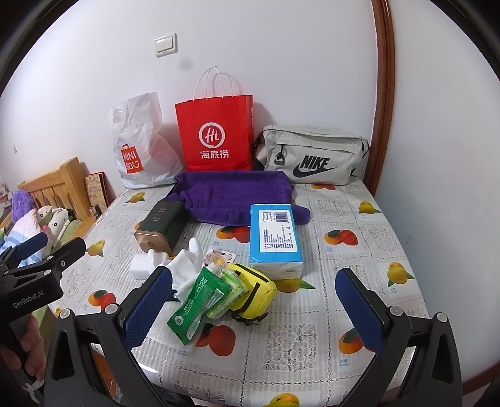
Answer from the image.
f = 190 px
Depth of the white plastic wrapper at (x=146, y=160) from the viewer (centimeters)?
Around 52.9 centimeters.
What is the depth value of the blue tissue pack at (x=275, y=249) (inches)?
Around 12.7 inches.
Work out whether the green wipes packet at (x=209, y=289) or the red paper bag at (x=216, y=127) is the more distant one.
The red paper bag.
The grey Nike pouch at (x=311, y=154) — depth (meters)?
Around 0.556 meters.
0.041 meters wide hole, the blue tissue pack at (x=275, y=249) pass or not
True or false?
False.
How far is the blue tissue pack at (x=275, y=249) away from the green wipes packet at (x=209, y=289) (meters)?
Around 0.128 meters.
